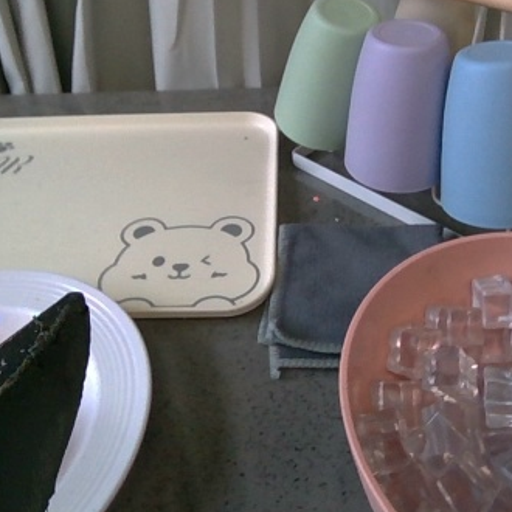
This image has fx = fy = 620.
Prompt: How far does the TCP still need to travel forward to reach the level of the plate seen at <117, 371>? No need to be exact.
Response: About 6 inches along the axis.

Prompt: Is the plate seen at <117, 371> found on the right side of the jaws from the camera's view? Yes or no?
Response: no

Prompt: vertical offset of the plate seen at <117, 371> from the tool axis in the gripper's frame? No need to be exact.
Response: Shift 8 inches down to line up.

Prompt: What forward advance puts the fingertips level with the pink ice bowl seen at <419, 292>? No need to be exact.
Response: About 7 inches along the axis.

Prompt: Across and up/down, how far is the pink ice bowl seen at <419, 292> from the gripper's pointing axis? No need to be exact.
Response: Go 2 inches to the right and 6 inches down.

